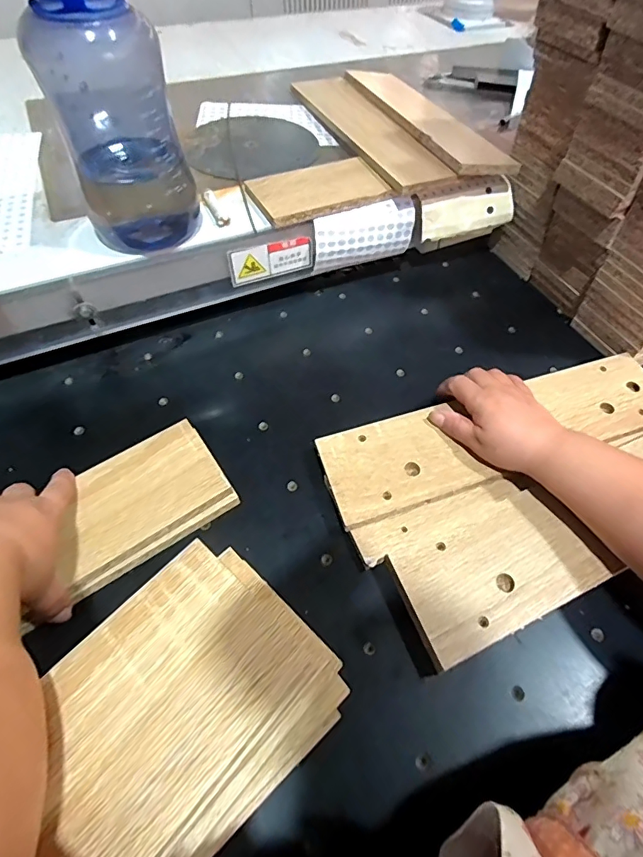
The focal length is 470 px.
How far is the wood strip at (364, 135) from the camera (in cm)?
64.5
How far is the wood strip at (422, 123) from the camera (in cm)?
66.9
